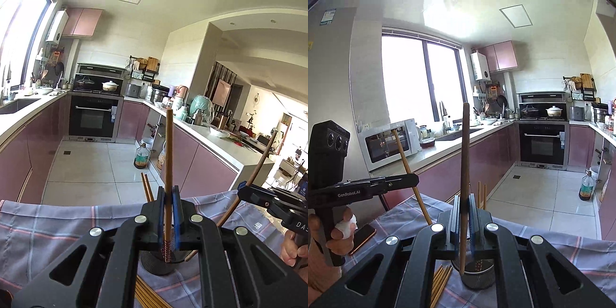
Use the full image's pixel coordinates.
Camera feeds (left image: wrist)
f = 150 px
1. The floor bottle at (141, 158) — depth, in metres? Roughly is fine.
1.92 metres
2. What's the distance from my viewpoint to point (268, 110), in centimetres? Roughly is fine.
402 centimetres
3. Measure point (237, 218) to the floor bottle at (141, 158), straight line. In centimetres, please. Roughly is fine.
157 centimetres
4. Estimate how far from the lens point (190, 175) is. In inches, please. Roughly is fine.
47 inches
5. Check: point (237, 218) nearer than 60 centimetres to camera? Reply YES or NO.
YES
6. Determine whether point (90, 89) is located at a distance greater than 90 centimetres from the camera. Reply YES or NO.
YES
